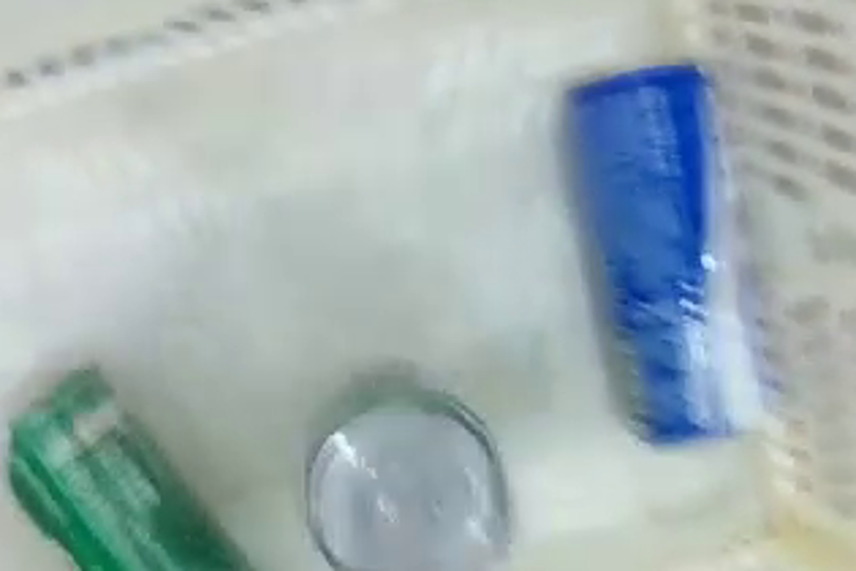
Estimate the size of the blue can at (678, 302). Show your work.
Physical size ~ 12.7 cm
Edges: (628, 75), (709, 438)
Apparent size = sqrt((709 - 628)**2 + (438 - 75)**2) = 372 px
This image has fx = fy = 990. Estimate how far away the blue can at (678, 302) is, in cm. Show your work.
Depth = focal length * physical size / apparent size = 990 * 12.7 / 372 = 33.8 cm
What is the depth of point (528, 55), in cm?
35.2
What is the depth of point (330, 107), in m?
0.341
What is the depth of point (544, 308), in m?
0.372
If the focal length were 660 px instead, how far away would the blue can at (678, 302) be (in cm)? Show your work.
Depth = focal length * physical size / apparent size = 660 * 12.7 / 372 = 22.5 cm
